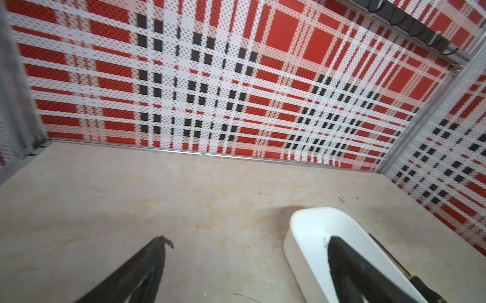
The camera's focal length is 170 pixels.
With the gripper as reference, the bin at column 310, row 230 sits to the right.
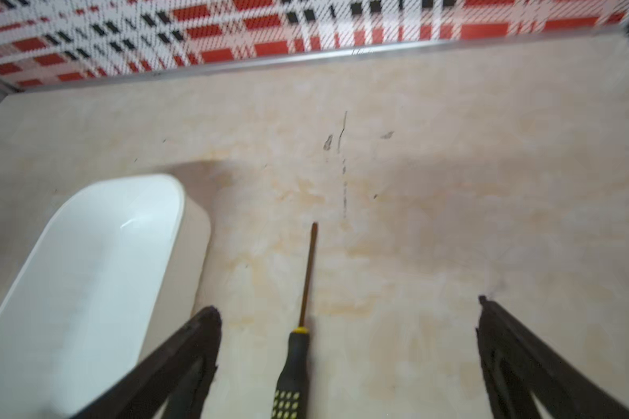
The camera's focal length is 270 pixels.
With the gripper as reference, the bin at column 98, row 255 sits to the left.
